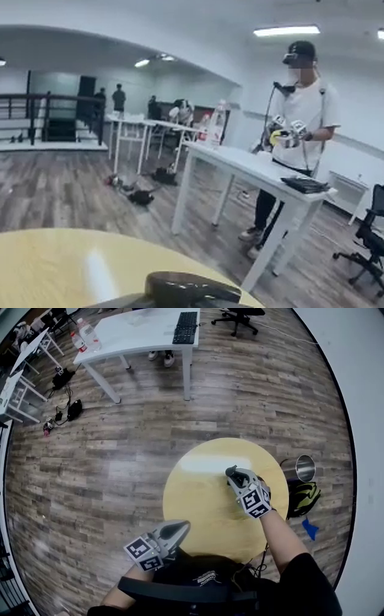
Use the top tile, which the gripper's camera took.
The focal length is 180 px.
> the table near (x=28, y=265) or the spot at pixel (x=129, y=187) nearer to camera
The table near (x=28, y=265).
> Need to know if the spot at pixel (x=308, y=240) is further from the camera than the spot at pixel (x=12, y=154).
No.
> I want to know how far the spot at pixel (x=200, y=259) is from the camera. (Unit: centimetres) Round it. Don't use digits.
One hundred thirty-one centimetres.
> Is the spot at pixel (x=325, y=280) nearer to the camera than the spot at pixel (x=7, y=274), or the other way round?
The spot at pixel (x=7, y=274).
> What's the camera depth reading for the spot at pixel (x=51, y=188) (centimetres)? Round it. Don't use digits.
One hundred eighty-one centimetres.
